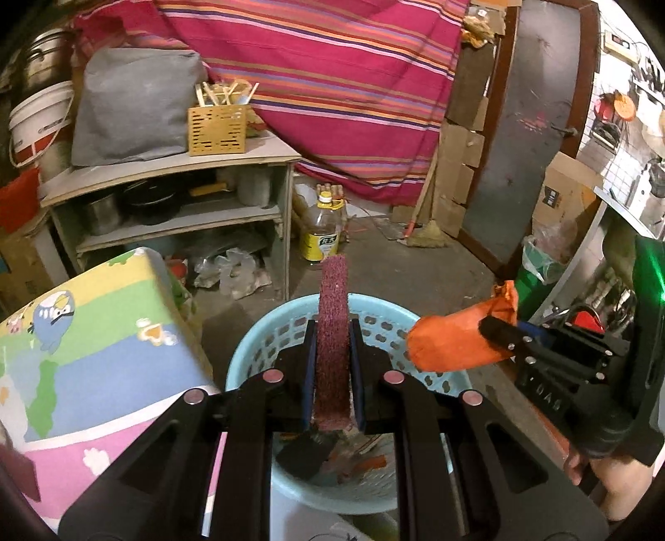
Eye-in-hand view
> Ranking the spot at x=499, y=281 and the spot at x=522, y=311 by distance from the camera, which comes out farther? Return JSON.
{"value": "spot at x=499, y=281"}
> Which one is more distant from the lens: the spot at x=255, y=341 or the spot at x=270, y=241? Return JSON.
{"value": "spot at x=270, y=241"}
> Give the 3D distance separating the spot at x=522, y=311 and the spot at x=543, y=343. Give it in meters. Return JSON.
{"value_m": 0.995}
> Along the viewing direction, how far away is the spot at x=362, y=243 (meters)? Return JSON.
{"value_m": 1.359}
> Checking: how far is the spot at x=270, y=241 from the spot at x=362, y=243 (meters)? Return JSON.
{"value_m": 0.572}
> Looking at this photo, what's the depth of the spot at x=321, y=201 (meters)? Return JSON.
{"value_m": 0.992}
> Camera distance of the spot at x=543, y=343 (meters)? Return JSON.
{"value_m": 0.121}
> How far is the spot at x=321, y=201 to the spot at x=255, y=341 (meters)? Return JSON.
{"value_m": 0.818}
